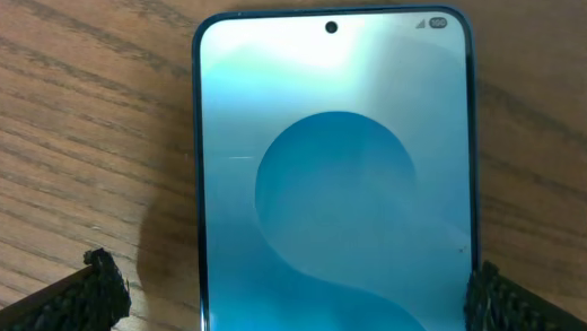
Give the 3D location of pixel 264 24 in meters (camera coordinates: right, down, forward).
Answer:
(-0.008, -0.038, 0.098)

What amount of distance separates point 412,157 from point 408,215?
0.015 metres

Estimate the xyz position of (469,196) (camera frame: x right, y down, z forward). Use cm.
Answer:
(4.6, 0.8, 9.5)

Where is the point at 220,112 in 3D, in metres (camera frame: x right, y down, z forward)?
(-0.019, -0.014, 0.098)

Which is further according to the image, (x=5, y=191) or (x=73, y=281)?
(x=5, y=191)

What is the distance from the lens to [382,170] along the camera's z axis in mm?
95

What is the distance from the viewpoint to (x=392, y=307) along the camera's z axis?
96mm

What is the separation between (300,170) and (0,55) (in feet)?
0.322

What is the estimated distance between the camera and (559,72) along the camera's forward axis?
0.106 m

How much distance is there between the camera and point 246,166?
0.319ft

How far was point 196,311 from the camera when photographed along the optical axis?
0.360 feet

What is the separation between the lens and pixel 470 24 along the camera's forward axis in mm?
97

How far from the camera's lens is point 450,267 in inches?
3.75

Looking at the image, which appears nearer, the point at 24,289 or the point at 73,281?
the point at 73,281

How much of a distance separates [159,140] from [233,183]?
2.9cm

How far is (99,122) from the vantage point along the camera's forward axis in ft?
0.359

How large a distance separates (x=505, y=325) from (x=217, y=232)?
7.2 cm

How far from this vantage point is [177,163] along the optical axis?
0.358ft

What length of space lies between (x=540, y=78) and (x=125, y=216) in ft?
0.426

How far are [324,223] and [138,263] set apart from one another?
0.058 m
